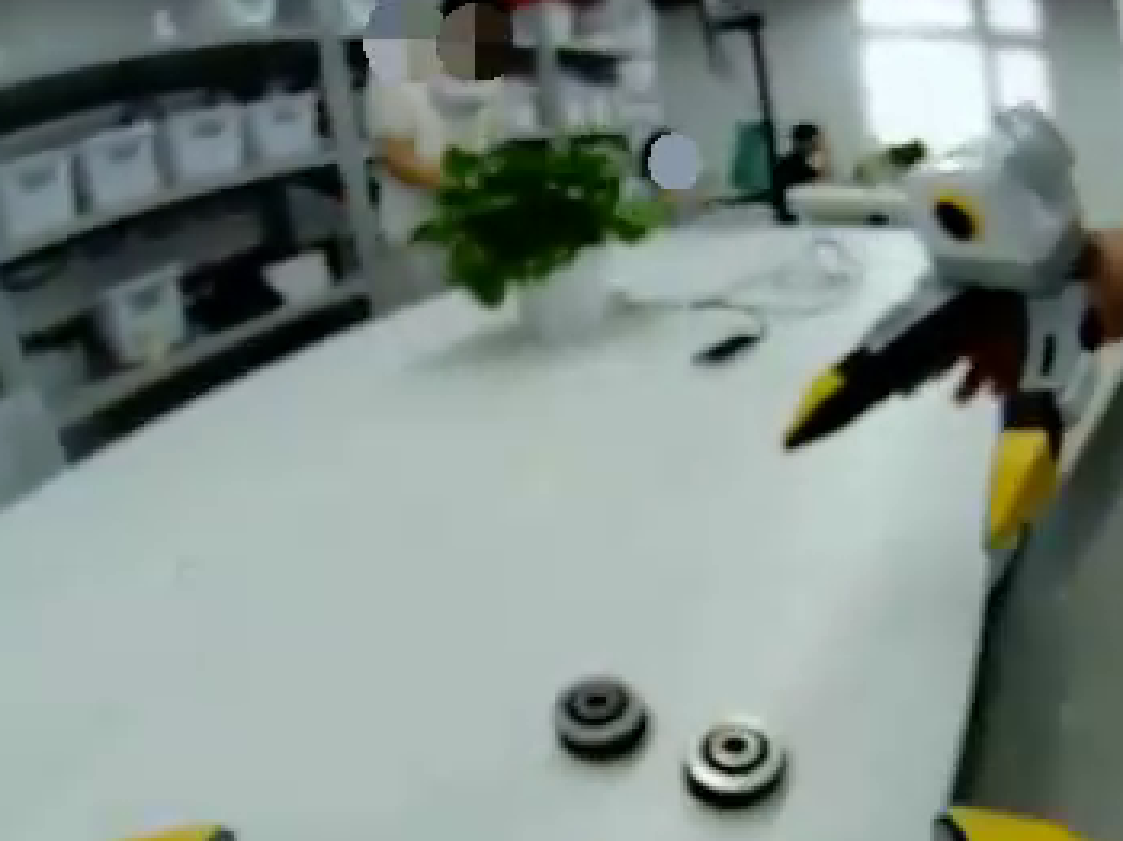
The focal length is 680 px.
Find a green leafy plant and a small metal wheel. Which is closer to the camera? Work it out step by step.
Green leafy plant: at (524, 207), depth: about 83.6 cm
Small metal wheel: at (601, 720), depth: about 30.1 cm
Depths: 30.1 < 83.6
Closer to the camera: small metal wheel
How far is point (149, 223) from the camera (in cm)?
214.7
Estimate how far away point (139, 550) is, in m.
0.578
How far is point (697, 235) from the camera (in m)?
1.748
